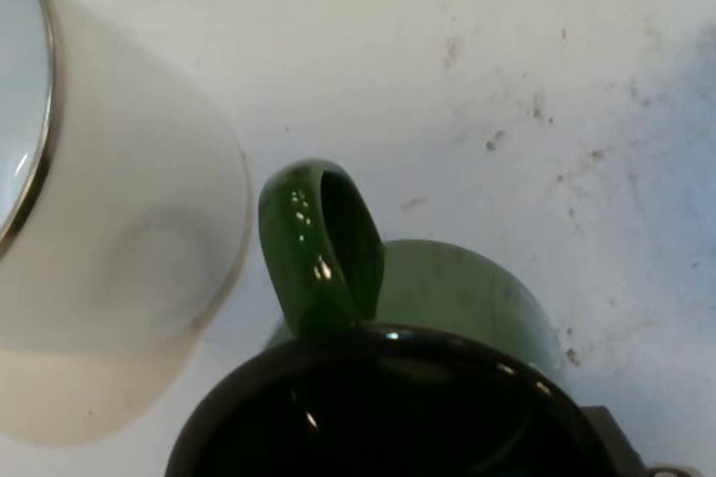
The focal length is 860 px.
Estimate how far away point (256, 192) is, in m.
0.283
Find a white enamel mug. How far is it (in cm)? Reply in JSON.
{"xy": [107, 252], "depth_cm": 22.4}
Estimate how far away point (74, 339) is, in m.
0.251
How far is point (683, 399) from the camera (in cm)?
23.7
